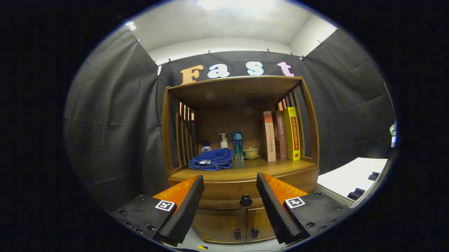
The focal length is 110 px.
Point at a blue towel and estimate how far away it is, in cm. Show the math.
Position in the image: (219, 156)
Edges: (188, 164), (232, 157)
Span in the image = √((232 − 188)² + (164 − 157)²) = 45 px
Physical span ≈ 20.6 cm
Distance from the camera = focal length × physical span / span in the image = 110 × 20.6 / 45 = 50.4 cm
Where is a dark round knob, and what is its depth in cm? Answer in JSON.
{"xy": [245, 201], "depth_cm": 29.4}
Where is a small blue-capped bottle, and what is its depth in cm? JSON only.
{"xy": [237, 134], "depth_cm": 67.8}
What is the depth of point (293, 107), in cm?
48.9
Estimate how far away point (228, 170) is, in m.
0.46
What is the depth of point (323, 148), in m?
0.91
